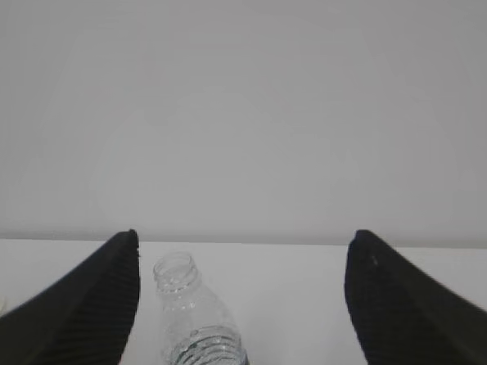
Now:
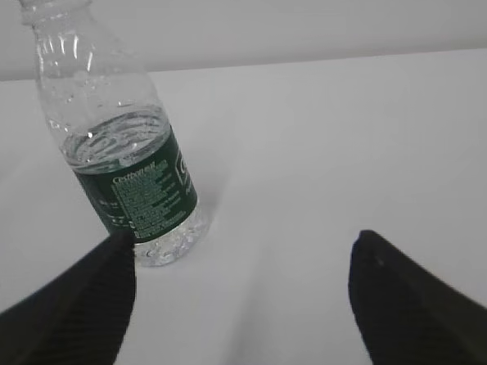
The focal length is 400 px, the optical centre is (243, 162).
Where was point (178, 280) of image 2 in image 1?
out of view
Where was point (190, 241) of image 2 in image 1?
out of view
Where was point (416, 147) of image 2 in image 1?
hidden
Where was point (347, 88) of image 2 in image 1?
hidden
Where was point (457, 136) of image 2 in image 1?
hidden
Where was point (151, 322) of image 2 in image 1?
out of view
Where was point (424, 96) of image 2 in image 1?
hidden
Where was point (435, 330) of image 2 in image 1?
on the gripper
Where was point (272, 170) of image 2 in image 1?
[315, 354]
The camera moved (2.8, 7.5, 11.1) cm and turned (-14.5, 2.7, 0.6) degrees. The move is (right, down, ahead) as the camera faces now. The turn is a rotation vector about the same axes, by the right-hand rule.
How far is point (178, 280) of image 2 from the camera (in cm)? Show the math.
Match in image 1: out of view, so can't triangulate
Estimated depth: about 25.4 cm
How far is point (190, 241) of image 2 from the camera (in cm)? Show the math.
Match in image 1: out of view, so can't triangulate
Estimated depth: about 26.8 cm
